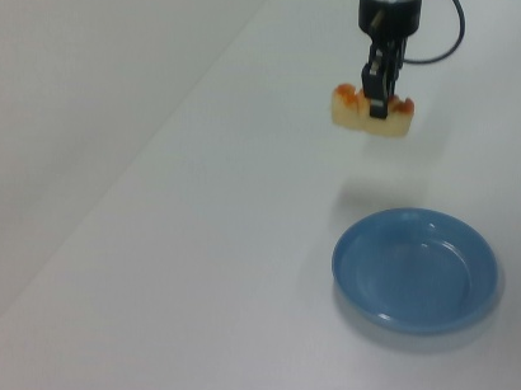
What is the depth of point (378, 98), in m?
0.96
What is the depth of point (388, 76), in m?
0.97
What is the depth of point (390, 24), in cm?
91.0
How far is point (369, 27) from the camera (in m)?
0.93
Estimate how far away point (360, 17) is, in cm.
93.4
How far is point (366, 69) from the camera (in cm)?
92.7
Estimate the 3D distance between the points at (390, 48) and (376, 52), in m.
0.02
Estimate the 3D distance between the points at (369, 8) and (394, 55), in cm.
7.4
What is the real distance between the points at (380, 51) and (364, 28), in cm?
3.4
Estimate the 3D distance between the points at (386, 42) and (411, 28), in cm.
3.3
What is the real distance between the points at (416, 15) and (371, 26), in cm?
5.4
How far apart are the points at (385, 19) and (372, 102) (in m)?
0.13
